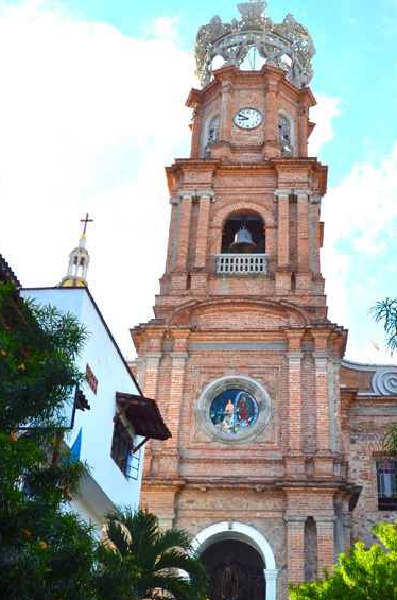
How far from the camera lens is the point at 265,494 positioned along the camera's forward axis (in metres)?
25.0

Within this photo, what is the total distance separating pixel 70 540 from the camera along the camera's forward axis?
25.6 ft

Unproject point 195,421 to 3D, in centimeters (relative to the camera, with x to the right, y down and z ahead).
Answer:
(-7, 401, 2663)

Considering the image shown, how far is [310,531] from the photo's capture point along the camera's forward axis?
2416 centimetres

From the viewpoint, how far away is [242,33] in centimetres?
3700

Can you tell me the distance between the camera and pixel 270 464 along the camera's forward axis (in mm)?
25484

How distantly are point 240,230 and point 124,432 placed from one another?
34.5 feet

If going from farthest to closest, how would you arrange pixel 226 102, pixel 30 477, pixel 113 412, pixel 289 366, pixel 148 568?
pixel 226 102 → pixel 289 366 → pixel 113 412 → pixel 148 568 → pixel 30 477

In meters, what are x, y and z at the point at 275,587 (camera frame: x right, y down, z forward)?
(2.27, 8.47, 23.46)

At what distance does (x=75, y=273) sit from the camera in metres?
37.1

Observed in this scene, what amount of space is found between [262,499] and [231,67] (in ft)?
60.5

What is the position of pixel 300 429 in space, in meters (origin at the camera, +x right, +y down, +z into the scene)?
(3.31, 4.19, 25.71)

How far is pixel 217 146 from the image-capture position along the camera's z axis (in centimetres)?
3187

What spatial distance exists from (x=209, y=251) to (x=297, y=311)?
441 centimetres

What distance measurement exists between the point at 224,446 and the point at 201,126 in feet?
47.7

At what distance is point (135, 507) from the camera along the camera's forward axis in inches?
921

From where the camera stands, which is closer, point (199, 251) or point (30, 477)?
point (30, 477)

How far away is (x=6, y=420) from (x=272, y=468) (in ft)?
60.9

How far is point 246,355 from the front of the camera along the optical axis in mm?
27401

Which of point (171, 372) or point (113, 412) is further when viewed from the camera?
point (171, 372)

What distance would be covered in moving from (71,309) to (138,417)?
233 inches

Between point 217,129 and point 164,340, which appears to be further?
point 217,129

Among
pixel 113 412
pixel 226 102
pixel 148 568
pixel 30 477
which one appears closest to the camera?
pixel 30 477
